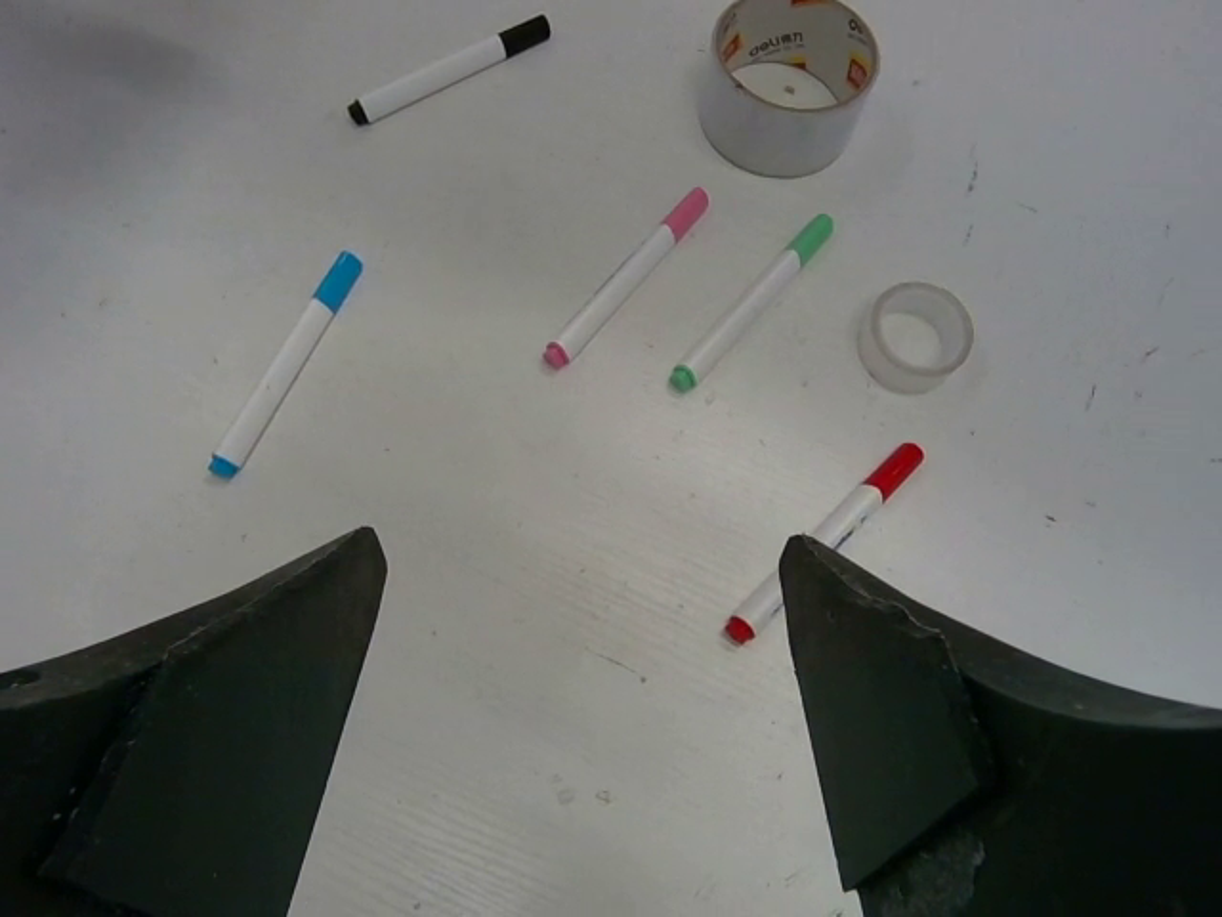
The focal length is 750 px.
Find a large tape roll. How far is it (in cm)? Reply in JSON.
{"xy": [791, 75], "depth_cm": 41.9}
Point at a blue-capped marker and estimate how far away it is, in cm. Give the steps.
Pixel: (337, 285)
Endpoints: (219, 474), (356, 256)
Size in pixels = √((356 - 219)² + (474 - 256)²) = 257 px
Real size ≈ 12.3 cm
Distance from the camera = focal length · real size / size in pixels = 750 · 12.3 / 257 = 35.9 cm
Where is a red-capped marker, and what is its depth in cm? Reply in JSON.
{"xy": [760, 606], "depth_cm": 32.0}
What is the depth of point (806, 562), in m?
0.135
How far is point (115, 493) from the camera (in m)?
0.331
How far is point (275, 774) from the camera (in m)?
0.104
